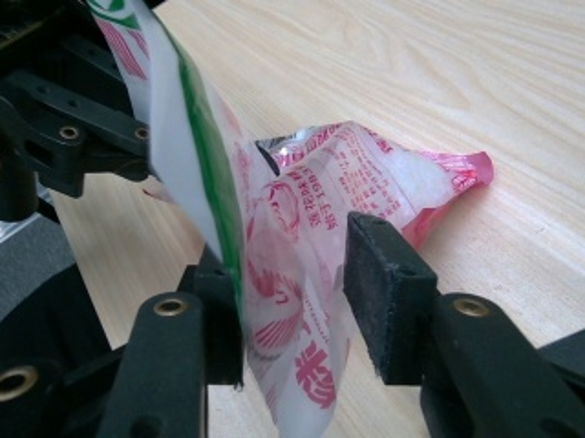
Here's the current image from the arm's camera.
Input: Pixel [291, 68] or pixel [525, 214]: which one is farther away from the camera?
Output: I think pixel [291, 68].
Input: Pixel [194, 33] or pixel [529, 250]: which one is farther away from the camera?
Output: I think pixel [194, 33].
Input: Pixel [582, 194] or pixel [108, 194]: which one is farther away from the camera?
Output: I think pixel [108, 194].
Input: How far does pixel [108, 194] sit from pixel [582, 194]?
Output: They're about 27 cm apart.
Input: What is the direct line distance between pixel [194, 33] and pixel [529, 250]?
Output: The distance is about 30 cm.
Input: Quick one: depth of pixel [331, 143]?
Output: I'd estimate 18 cm.
